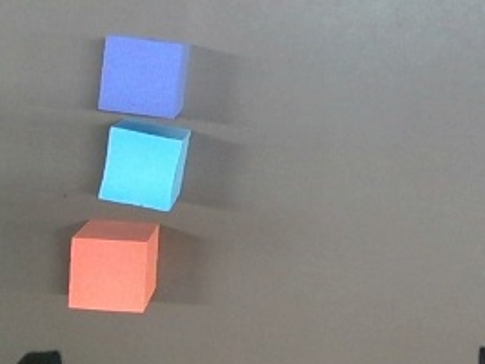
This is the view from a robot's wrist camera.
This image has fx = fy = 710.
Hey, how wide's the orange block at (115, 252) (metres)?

0.068 metres.

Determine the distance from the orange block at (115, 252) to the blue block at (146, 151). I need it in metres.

0.087 metres.

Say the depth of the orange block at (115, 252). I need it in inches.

22.7 inches.

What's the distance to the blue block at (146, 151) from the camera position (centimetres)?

56.8 centimetres.

